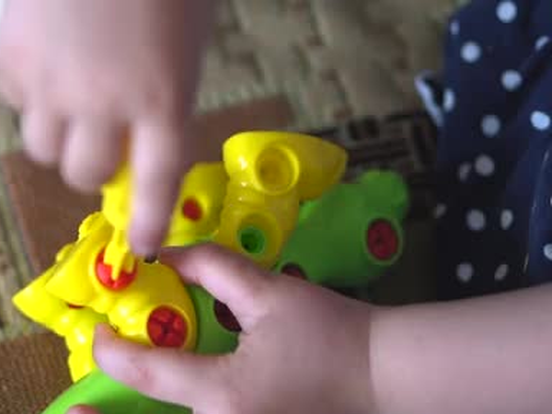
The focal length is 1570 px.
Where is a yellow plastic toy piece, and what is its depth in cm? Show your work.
Position in the image: (197, 216)
Edges: (45, 325), (332, 144)
Size in pixels = √((332 − 45)² + (325 − 144)²) = 339 px
Actual size ≈ 12.0 cm
Distance from the camera = focal length × actual size / size in pixels = 1570 × 12.0 / 339 = 55.6 cm
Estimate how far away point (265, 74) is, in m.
0.695
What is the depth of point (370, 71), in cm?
69.5
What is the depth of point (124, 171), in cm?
44.1
